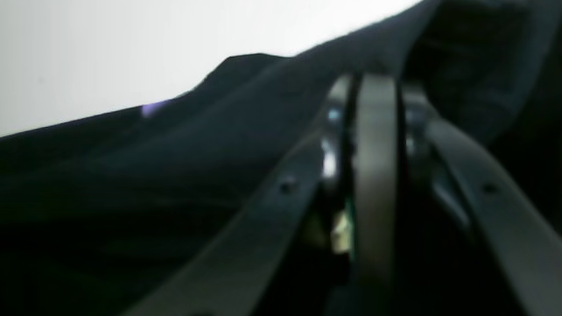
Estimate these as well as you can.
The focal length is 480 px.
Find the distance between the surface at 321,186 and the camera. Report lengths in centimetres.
8.9 centimetres from the camera.
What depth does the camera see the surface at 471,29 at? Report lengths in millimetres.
172 millimetres.
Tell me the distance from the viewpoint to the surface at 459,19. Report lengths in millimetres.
174 millimetres.
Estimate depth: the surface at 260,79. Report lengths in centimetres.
Depth: 24.0 centimetres.
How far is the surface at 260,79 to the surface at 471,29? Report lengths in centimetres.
It's about 10.6 centimetres.
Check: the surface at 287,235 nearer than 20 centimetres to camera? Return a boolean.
true
